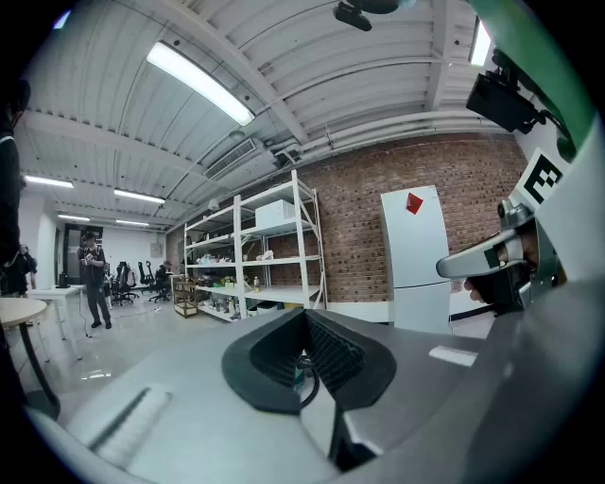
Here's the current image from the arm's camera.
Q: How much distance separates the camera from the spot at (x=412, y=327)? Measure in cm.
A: Around 94.7 centimeters.
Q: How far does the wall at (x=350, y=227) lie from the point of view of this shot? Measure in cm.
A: Around 184.8 centimeters.
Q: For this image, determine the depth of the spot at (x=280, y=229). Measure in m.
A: Around 1.840 meters.
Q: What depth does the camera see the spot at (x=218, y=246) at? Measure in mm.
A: Around 2833 millimeters.
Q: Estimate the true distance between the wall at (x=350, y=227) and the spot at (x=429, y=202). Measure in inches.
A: Around 39.6 inches.
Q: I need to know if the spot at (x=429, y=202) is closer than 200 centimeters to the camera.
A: Yes.
